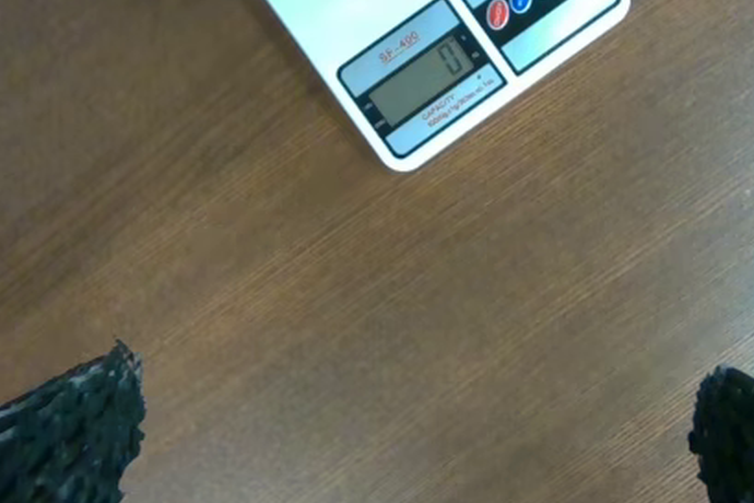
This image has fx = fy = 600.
The forward distance from the fingertips along the tool axis to the display is 8.8 inches.
For the fingers to line up with the display, the hand should shift 0.2 inches right.
